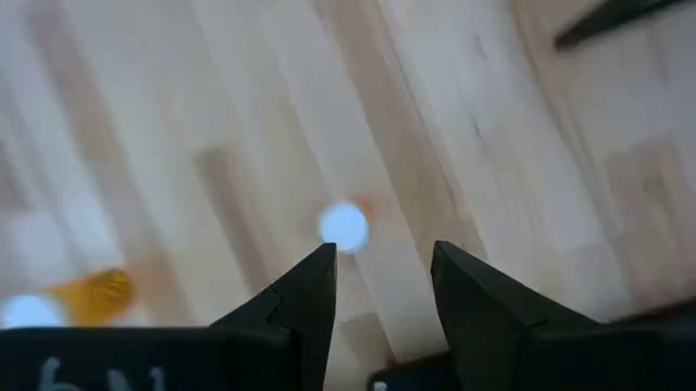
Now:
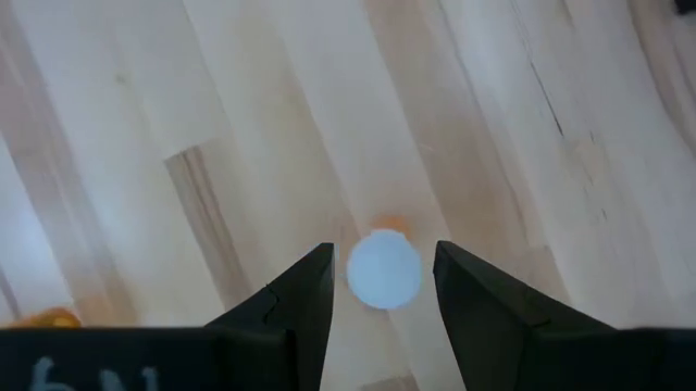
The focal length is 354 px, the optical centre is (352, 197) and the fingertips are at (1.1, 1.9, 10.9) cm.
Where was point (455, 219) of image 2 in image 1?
[405, 198]
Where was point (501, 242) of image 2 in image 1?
[439, 215]
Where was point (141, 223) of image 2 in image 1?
[178, 205]
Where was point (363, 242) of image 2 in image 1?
[338, 213]
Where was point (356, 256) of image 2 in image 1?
[331, 221]
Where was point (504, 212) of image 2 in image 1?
[440, 193]
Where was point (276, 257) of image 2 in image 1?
[278, 231]
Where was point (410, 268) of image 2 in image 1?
[361, 226]
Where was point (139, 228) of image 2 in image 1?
[176, 209]
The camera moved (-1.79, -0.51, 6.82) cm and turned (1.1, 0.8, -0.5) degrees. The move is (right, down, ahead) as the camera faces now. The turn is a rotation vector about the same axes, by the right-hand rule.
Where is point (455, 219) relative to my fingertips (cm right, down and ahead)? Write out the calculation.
Same point in image 1: (405, 198)
Lens distortion: small
Corrected for the turn = (405, 198) rotated by (-1.1, -0.8, 0.5) degrees = (400, 205)
Disparity in x = 400 - 455 = -55 px
Pixels from centre = 400 - 352 = 48 px
Depth = (focal length × move right - pixels from centre × move ahead) / disparity = (354 × (-1.79) - 48 × 6.82) / (-55) = (-633.66 - 327.36) / (-55) = -961.02 / (-55) = 17.5 cm
Right of the camera = (x - centre x) × depth / focal length = (455 - 352) × 17.5 / 354 = 5.1 cm
Down from the camera = (y - centre y) × depth / focal length = (219 - 197) × 17.5 / 354 = 1.1 cm
From the fingertips = (right, down, depth) - fingertips = (5.1, 1.1, 17.5) - (1.1, 1.9, 10.9) = (4.0, -0.8, 6.6) cm
Between the fingers? no
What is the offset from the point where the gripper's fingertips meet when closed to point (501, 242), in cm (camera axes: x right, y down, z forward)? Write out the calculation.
Same point in image 1: (439, 215)
Lens distortion: small
Corrected for the turn = (439, 215) rotated by (-1.1, -0.8, 0.5) degrees = (434, 222)
Disparity in x = 434 - 501 = -67 px
Pixels from centre = 434 - 352 = 82 px
Depth = (focal length × move right - pixels from centre × move ahead) / disparity = (354 × (-1.79) - 82 × 6.82) / (-67) = (-633.66 - 559.24) / (-67) = -1192.9 / (-67) = 17.8 cm
Right of the camera = (x - centre x) × depth / focal length = (501 - 352) × 17.8 / 354 = 7.5 cm
Down from the camera = (y - centre y) × depth / focal length = (242 - 197) × 17.8 / 354 = 2.3 cm
From the fingertips = (right, down, depth) - fingertips = (7.5, 2.3, 17.8) - (1.1, 1.9, 10.9) = (6.4, 0.4, 6.9) cm
Between the fingers? no
